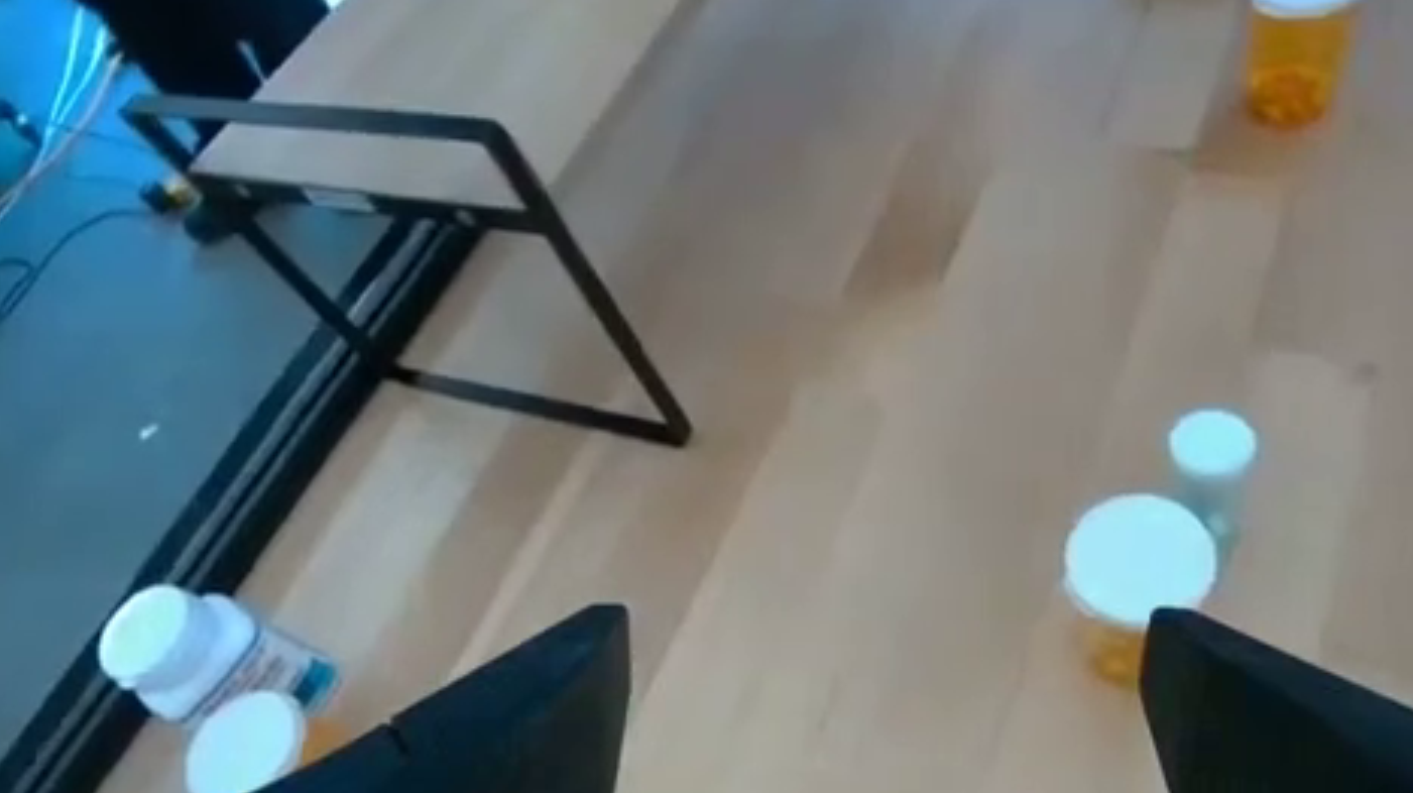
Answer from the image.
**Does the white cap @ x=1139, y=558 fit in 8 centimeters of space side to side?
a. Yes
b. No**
a

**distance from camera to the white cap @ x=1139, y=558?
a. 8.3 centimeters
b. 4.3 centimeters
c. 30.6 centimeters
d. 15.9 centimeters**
c

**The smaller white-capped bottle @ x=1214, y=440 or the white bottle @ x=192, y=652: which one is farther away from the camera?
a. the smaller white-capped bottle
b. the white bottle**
b

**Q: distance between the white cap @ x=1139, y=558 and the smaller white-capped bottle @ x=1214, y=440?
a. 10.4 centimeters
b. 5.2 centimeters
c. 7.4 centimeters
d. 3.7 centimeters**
b

